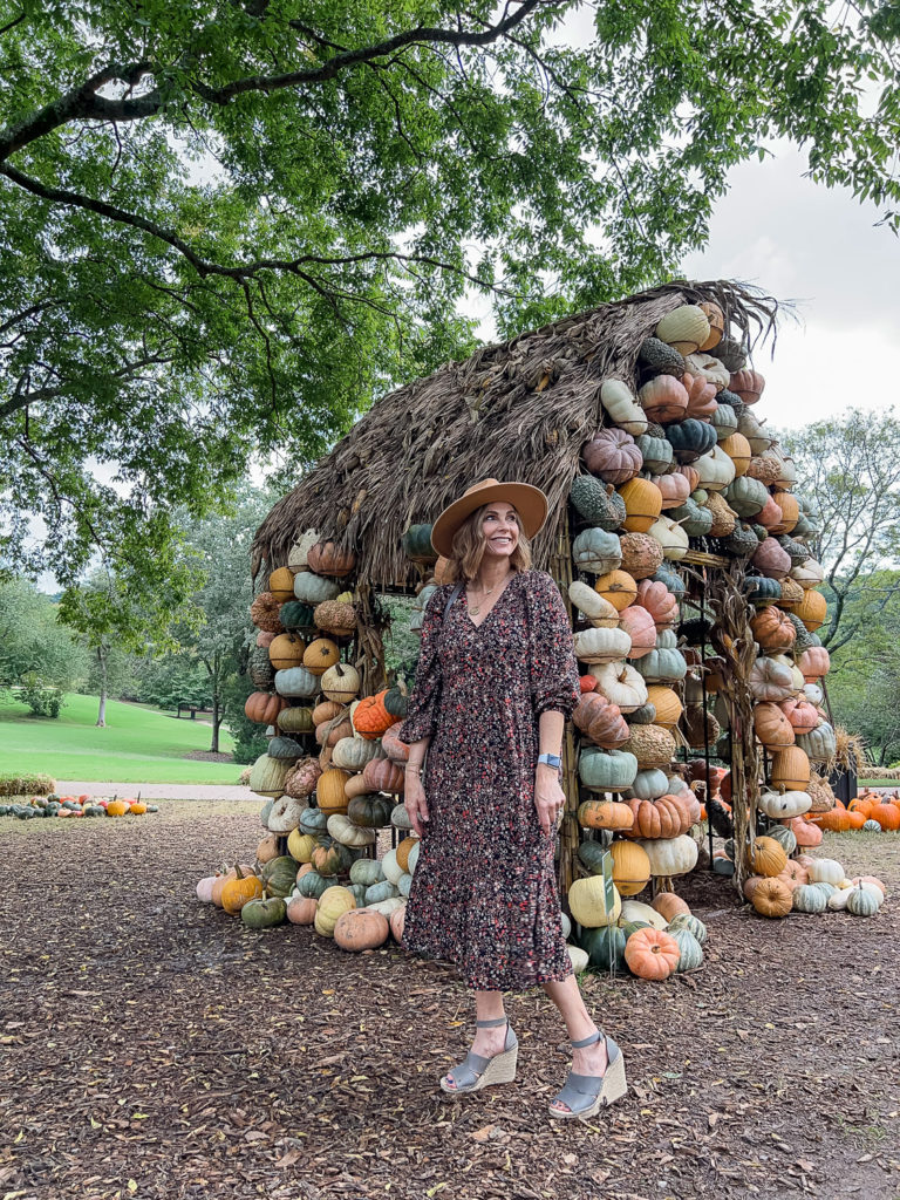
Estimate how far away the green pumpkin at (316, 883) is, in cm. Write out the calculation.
Edges: (296, 883), (331, 883)
True size ≈ 23.0 cm
Size in pixels = 331 − 296 = 35 px
Focal length ≈ 820 px
Depth = focal length × true size ÷ size in pixels = 820 × 23.0 ÷ 35 = 538.9 cm
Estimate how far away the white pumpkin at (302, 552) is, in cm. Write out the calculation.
Edges: (310, 529), (294, 571)
True size ≈ 31.3 cm
Size in pixels = √((310 − 294)² + (571 − 529)²) = 45 px
Depth = focal length × true size ÷ size in pixels = 820 × 31.3 ÷ 45 = 570.4 cm
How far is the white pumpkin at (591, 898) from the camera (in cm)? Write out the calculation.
Edges: (567, 901), (621, 901)
True size ≈ 27.4 cm
Size in pixels = 621 − 567 = 54 px
Depth = focal length × true size ÷ size in pixels = 820 × 27.4 ÷ 54 = 416.1 cm
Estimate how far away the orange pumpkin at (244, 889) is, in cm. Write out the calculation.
Edges: (222, 908), (260, 880)
True size ≈ 32.1 cm
Size in pixels = √((260 − 222)² + (908 − 880)²) = 47 px
Depth = focal length × true size ÷ size in pixels = 820 × 32.1 ÷ 47 = 560.0 cm
